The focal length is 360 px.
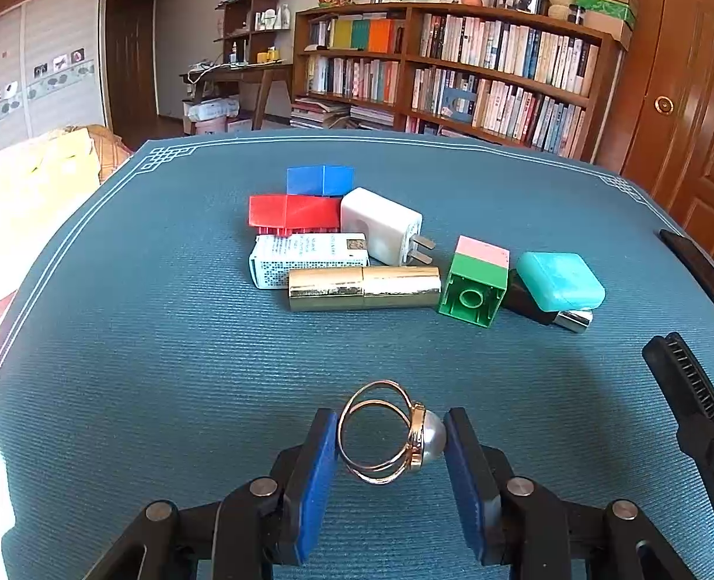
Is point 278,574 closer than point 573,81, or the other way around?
point 278,574

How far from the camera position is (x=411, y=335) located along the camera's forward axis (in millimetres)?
186

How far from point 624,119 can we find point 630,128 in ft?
0.124

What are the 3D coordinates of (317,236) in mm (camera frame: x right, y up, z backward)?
(-23, 32, -207)

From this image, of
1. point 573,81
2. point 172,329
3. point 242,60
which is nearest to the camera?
point 172,329

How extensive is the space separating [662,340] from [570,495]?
0.297 feet

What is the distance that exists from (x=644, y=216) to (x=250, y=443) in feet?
1.692

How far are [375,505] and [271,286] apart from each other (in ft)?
0.431

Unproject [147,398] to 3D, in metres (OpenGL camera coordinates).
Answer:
(-0.103, -0.049, -0.147)

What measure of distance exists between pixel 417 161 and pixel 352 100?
4.795 feet

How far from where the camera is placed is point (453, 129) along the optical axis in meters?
1.339

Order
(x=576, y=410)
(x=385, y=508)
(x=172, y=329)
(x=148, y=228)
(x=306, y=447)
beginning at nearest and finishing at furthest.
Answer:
(x=306, y=447) → (x=385, y=508) → (x=576, y=410) → (x=172, y=329) → (x=148, y=228)

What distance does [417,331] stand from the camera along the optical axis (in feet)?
0.620

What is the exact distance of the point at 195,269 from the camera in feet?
0.721

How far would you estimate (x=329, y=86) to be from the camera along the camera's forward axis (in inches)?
68.86

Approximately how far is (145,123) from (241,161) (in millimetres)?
4661

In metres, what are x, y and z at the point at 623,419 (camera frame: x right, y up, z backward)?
(0.144, -0.067, -0.146)

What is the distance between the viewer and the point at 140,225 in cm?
26.3

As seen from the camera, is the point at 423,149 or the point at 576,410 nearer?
the point at 576,410

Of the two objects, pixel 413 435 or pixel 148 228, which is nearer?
pixel 413 435

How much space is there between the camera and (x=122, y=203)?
29.7cm

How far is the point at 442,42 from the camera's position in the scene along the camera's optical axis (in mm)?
1206

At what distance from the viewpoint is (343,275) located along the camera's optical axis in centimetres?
18.5
